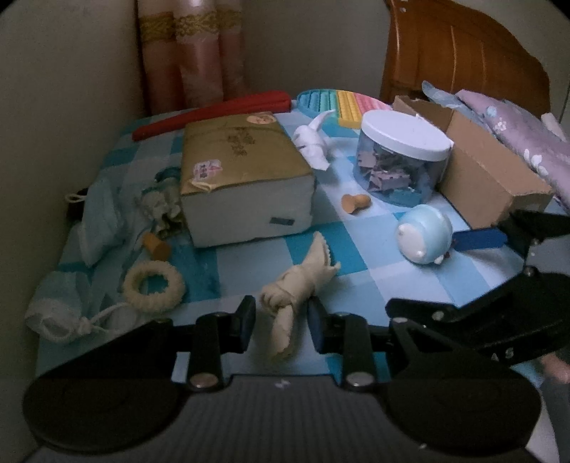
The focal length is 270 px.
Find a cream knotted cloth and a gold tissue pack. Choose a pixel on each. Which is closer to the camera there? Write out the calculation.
Cream knotted cloth: pixel (292, 295), depth ≈ 13.8 cm
Gold tissue pack: pixel (242, 175), depth ≈ 17.0 cm
Compare the depths: 13.8 < 17.0
Answer: cream knotted cloth
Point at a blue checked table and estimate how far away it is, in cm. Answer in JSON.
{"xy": [385, 285], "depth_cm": 18.2}
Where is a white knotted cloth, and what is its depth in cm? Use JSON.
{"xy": [314, 142], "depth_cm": 27.8}
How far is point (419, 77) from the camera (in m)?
0.895
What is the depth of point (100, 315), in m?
0.137
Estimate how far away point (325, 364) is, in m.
0.142
